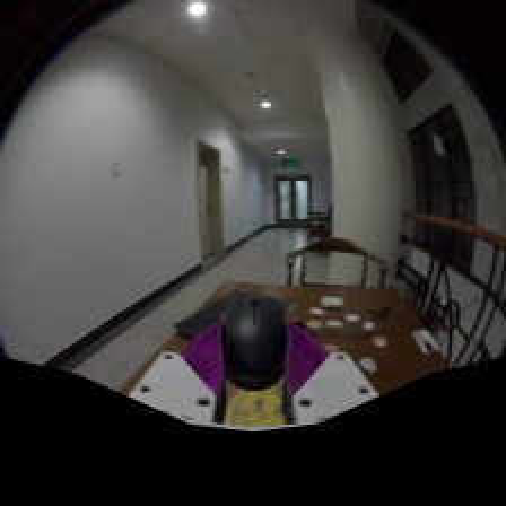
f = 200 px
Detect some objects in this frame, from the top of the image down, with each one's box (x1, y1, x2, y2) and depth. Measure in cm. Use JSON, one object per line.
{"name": "glass double door", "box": [276, 176, 312, 228], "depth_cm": 695.8}
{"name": "wooden chair", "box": [285, 237, 389, 287], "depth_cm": 139.2}
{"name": "small white object", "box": [321, 296, 343, 307], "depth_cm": 60.1}
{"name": "small white object", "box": [373, 337, 386, 348], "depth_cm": 38.2}
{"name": "small white object", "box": [294, 352, 377, 425], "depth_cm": 6.8}
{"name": "small white object", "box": [129, 352, 217, 425], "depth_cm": 6.8}
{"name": "small white object", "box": [359, 357, 377, 373], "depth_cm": 32.8}
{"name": "yellow patterned object", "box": [226, 380, 285, 427], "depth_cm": 25.9}

